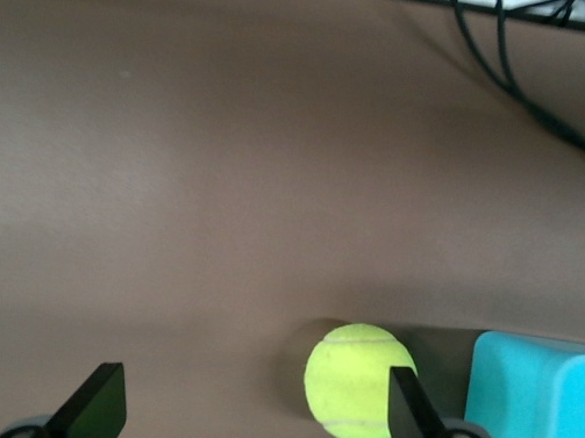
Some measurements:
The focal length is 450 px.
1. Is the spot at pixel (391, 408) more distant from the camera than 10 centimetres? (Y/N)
Y.
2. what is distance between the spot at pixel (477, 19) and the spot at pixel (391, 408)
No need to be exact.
29 centimetres.
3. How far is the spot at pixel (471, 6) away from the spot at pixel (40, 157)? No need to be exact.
32 centimetres.
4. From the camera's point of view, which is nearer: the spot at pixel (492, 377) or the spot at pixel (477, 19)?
The spot at pixel (492, 377).
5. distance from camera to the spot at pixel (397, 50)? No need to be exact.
32 centimetres.
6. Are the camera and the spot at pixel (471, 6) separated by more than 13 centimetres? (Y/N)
Y.
